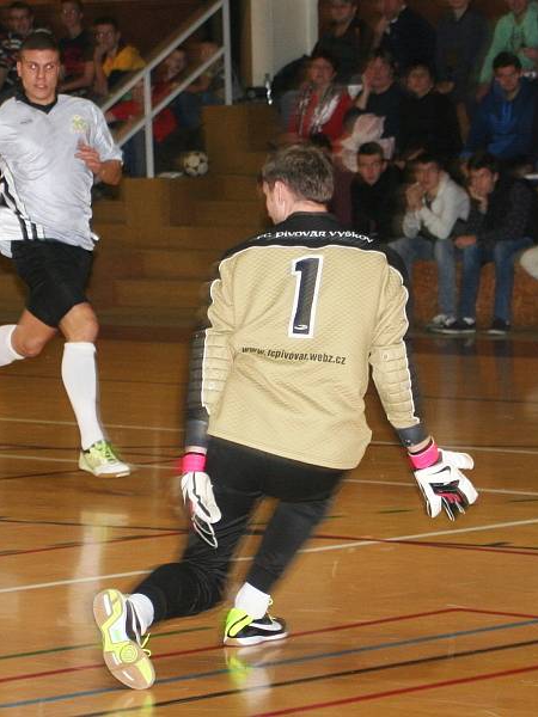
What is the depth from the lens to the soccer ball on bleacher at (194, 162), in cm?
1959.4
